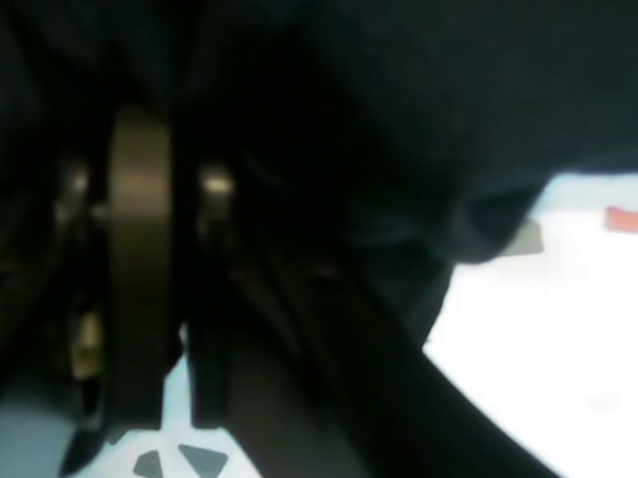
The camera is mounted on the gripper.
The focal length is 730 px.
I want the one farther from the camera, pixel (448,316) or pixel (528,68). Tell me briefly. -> Pixel (448,316), by depth.
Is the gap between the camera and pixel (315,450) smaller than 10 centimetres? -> yes
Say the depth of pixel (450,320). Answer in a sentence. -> It's 14.8 centimetres away.
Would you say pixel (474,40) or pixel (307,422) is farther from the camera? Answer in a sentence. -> I think pixel (474,40).
